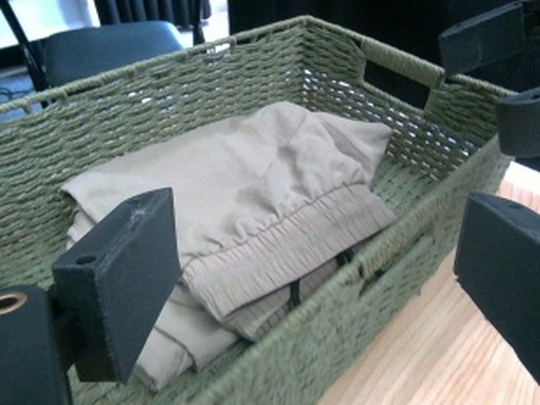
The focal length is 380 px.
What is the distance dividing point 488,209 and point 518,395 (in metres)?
0.234

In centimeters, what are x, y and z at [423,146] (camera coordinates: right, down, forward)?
(15.7, -5.7, 38.4)

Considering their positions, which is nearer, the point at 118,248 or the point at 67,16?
the point at 118,248

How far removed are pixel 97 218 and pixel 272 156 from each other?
17.0 centimetres

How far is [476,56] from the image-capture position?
19.9 centimetres

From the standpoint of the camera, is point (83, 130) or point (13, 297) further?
point (83, 130)

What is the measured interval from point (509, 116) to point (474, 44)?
8.8cm

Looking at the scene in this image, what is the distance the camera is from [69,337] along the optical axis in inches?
2.52

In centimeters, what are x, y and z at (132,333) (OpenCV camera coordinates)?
(-2.7, 2.5, 7.4)

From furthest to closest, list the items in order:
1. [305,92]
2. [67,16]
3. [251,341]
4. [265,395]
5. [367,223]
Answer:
[67,16], [305,92], [367,223], [251,341], [265,395]

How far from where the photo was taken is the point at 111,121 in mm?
327

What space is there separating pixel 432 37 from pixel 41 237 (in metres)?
1.169

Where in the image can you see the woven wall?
(400, 255)

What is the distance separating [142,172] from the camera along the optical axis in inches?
13.36

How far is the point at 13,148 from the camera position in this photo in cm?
28.5

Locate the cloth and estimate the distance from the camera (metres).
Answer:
[244, 176], 0.361 metres

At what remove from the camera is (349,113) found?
0.438 metres

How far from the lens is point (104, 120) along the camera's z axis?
12.70 inches

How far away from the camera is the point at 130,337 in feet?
0.240
